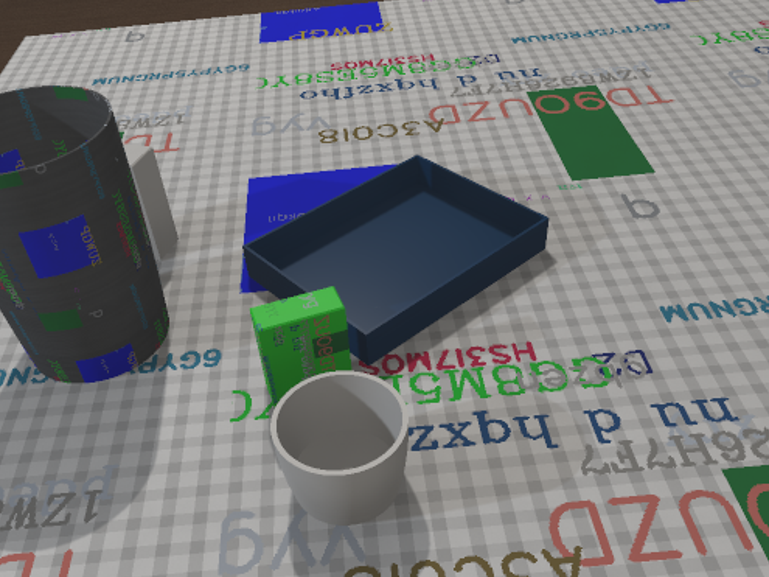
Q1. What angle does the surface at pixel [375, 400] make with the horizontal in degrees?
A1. 87 deg

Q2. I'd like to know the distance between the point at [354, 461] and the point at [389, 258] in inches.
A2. 6 in

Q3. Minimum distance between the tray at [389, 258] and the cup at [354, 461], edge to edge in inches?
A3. 2 in

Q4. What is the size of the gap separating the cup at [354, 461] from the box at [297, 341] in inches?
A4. 1 in

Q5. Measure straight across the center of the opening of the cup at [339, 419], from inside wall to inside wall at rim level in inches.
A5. 2 in

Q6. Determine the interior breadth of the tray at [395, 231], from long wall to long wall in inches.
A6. 4 in

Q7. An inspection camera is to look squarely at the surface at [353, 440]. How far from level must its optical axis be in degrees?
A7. 90 deg

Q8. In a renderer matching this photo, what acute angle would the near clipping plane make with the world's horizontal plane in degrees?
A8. 51 deg

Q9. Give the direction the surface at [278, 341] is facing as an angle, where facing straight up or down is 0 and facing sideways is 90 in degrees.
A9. 90 deg

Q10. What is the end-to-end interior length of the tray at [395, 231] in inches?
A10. 5 in

